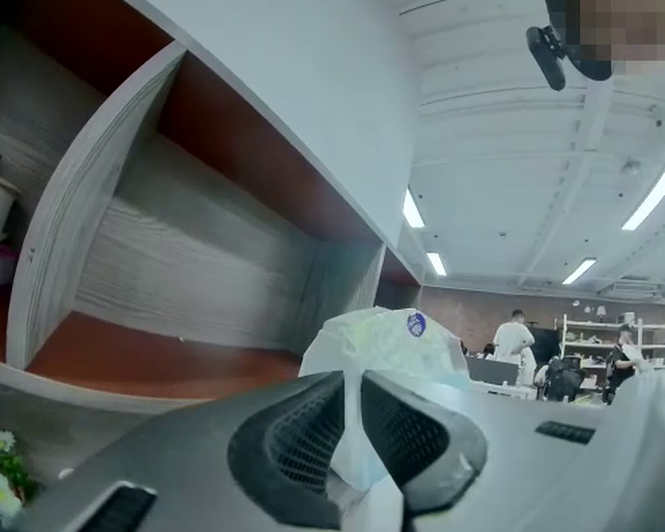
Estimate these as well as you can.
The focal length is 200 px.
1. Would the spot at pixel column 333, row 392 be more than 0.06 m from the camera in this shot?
yes
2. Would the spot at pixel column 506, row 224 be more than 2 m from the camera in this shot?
yes
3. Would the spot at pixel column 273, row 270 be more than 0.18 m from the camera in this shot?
yes
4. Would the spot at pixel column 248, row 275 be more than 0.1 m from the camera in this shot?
yes
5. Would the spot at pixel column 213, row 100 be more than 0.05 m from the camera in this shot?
yes
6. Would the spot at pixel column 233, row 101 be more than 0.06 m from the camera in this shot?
yes
